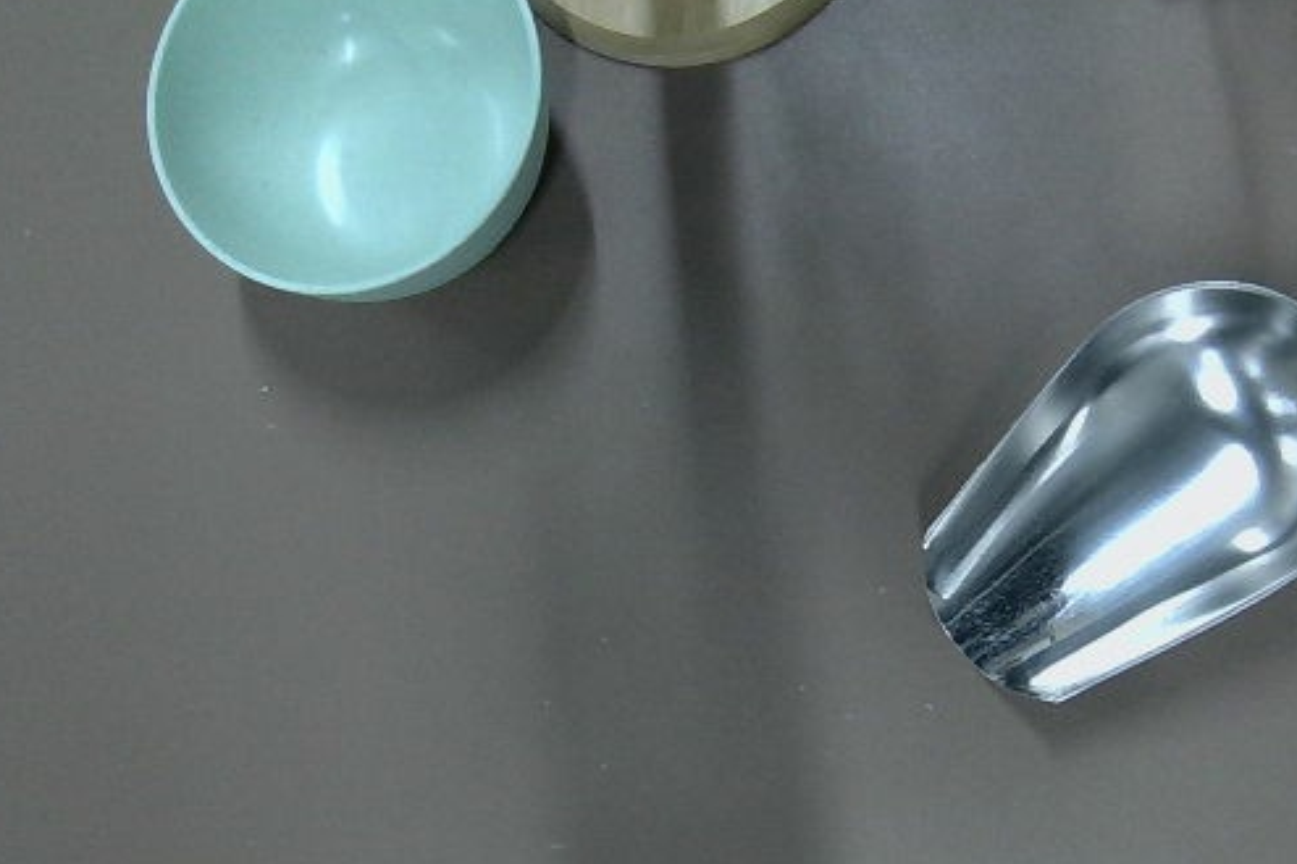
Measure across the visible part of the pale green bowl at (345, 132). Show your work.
Real size ~ 13.4 cm
Edges: (150, 143), (544, 143)
Apparent size = 544 - 150 = 394 px
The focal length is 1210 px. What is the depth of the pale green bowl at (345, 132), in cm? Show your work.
Distance from the camera = focal length * real size / apparent size = 1210 * 13.4 / 394 = 41.2 cm
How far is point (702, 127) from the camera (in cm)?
44.1
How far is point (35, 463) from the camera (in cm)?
46.0
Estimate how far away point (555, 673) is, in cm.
43.4
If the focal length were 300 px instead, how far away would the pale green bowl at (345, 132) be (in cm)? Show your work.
Distance from the camera = focal length * real size / apparent size = 300 * 13.4 / 394 = 10.2 cm
